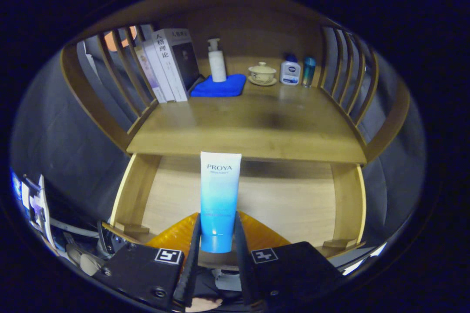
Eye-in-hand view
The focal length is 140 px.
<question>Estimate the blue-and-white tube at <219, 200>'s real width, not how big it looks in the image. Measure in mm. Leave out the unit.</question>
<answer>33</answer>
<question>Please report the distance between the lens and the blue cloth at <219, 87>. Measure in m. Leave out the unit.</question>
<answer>0.349</answer>
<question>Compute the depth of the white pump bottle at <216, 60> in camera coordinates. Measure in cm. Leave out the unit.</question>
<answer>31.3</answer>
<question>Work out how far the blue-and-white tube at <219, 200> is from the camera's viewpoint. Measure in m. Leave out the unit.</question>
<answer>0.118</answer>
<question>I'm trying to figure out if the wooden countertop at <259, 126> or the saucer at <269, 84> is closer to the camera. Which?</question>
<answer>wooden countertop</answer>
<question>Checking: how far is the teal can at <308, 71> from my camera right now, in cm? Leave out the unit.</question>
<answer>28.7</answer>
